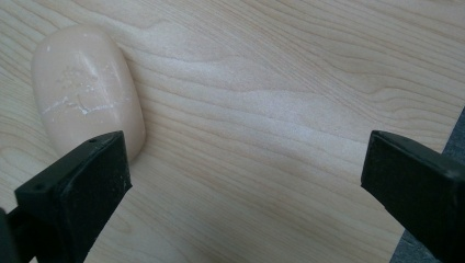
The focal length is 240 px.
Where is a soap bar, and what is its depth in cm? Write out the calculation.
Location: (82, 83)
Endpoints: (39, 111), (133, 83)
Span in pixels = sqrt((133 - 39)^2 + (111 - 83)^2) = 98 px
True span: about 5.5 cm
Depth = focal length * true span / span in pixels = 240 * 5.5 / 98 = 13.5 cm
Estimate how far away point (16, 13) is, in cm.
16.6
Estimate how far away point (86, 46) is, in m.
0.135
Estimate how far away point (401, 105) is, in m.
0.145
